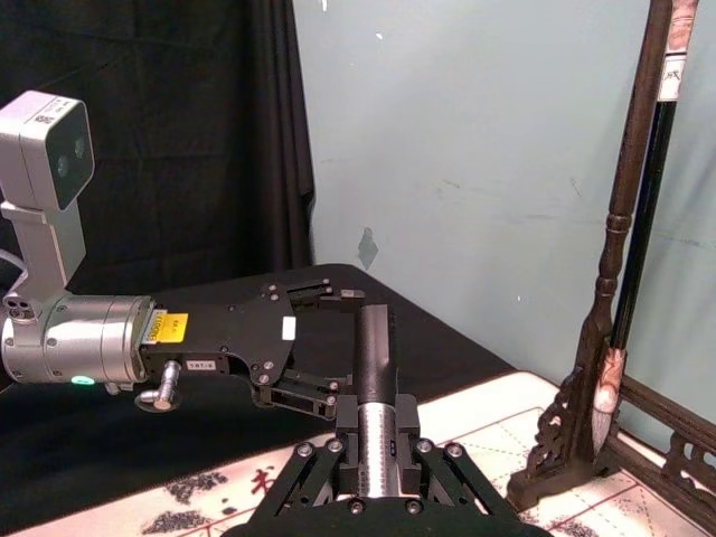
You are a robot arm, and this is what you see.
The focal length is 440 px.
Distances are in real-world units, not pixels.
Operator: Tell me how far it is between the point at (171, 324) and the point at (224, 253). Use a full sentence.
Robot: A straight line from the point at (171, 324) to the point at (224, 253) would be 61.8 centimetres long.
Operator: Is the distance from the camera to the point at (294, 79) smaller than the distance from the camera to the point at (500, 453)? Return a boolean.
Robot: false
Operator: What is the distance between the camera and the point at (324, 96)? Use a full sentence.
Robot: The distance between the camera and the point at (324, 96) comes out to 76.6 centimetres.
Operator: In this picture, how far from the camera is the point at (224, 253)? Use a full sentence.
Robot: Relative to the camera, the point at (224, 253) sits at a depth of 87.9 centimetres.
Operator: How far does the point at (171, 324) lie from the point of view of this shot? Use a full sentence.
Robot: The camera is separated from the point at (171, 324) by 28.3 centimetres.
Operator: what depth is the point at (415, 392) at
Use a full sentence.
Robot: In camera coordinates, the point at (415, 392) has a depth of 43.0 centimetres.
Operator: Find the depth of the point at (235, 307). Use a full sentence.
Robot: From the viewpoint of this photo, the point at (235, 307) is 30.0 centimetres away.
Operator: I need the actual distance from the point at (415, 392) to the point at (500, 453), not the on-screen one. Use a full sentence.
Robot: Going straight from the point at (415, 392) to the point at (500, 453) covers 9.9 centimetres.
